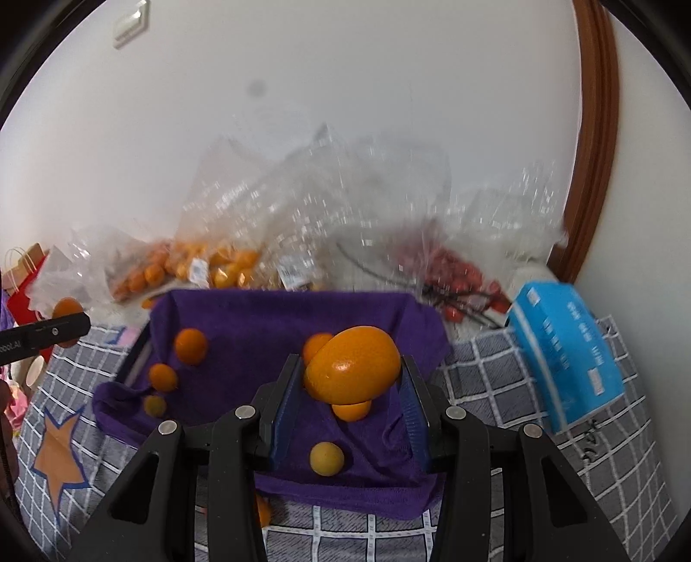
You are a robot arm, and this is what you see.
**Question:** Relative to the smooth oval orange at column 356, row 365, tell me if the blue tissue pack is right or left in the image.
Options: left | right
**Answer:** right

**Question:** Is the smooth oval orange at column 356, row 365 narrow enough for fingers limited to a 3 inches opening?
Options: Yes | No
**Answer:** Yes

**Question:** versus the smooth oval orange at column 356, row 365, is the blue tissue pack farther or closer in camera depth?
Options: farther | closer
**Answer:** farther

